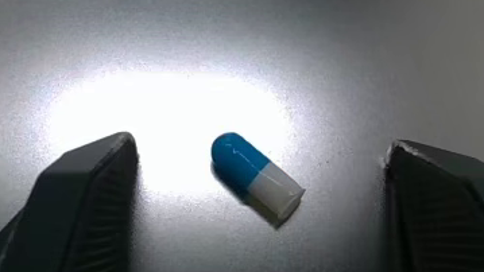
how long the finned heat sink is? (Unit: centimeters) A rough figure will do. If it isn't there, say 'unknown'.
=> unknown
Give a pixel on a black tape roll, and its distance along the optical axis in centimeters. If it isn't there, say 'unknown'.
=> unknown
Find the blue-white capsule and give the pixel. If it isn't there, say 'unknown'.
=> (x=256, y=174)
